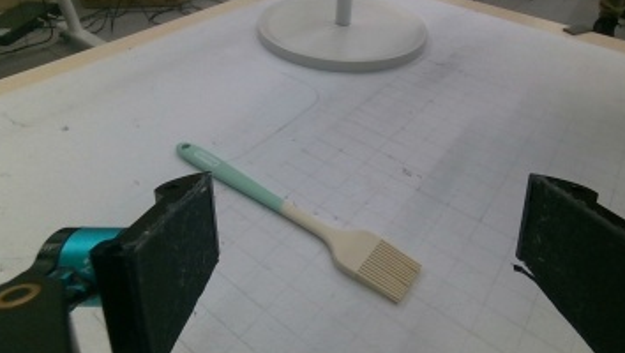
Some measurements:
Give me the depth of the spot at (345, 304). Around 0.215 meters
Calculate the distance from the spot at (345, 304) to the spot at (581, 286). Around 0.153 meters
Check if the spot at (214, 2) is closer to camera than the spot at (581, 286). Yes or no? No
Distance between the spot at (214, 2) and the spot at (90, 83) please Around 1.898 meters
Is the spot at (90, 83) farther from the camera than the spot at (285, 283)? Yes or no? Yes
What distance separates the spot at (285, 283) from the spot at (235, 113)? Around 0.177 meters
How far away from the viewer does the spot at (438, 230) sit? Around 0.254 meters
